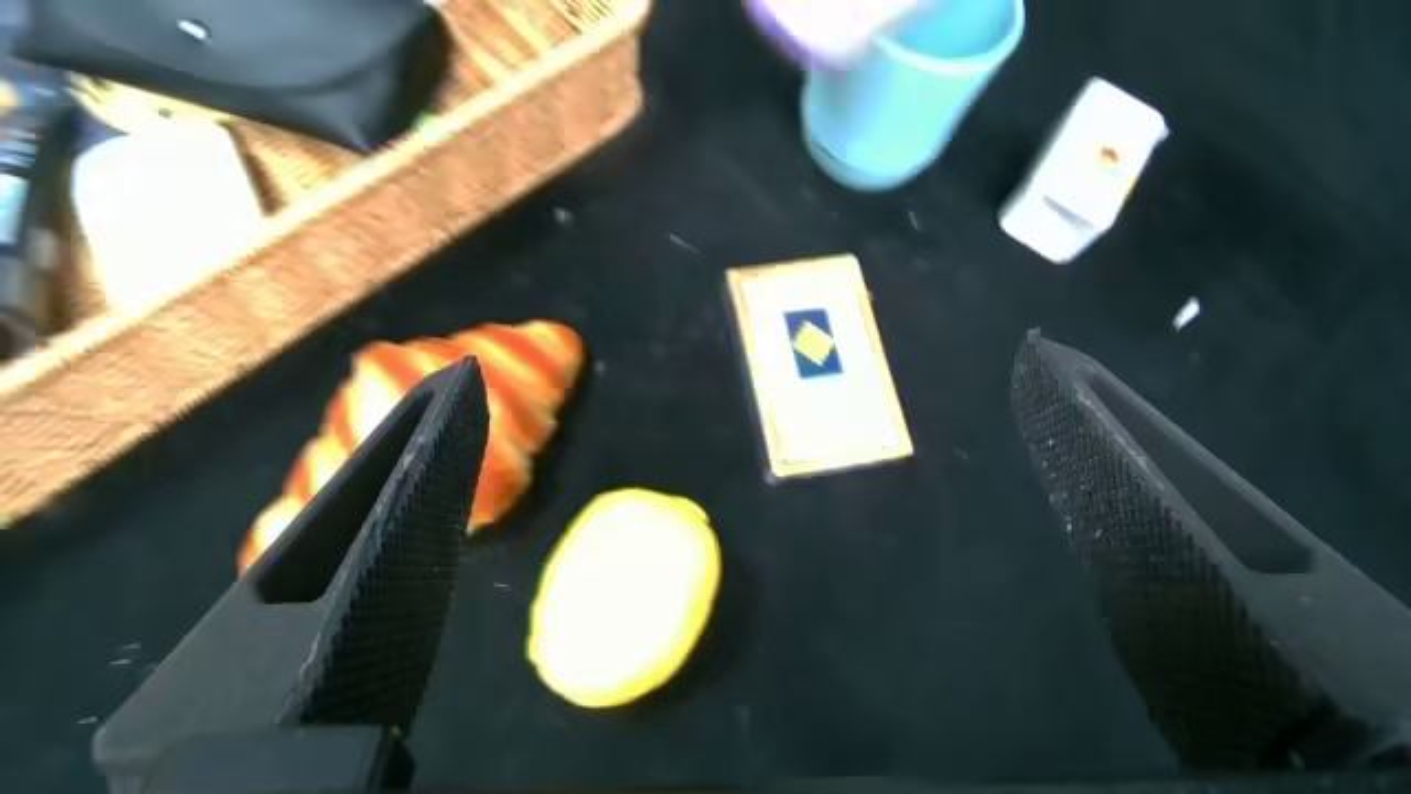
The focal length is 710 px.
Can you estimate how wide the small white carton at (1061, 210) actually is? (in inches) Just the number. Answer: 1.7
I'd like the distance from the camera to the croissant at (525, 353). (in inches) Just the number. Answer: 11.4
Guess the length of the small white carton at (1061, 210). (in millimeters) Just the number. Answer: 88
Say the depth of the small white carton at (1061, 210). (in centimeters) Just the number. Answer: 33.8
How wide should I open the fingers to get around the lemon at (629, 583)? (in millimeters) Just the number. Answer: 59
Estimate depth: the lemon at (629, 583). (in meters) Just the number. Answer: 0.239
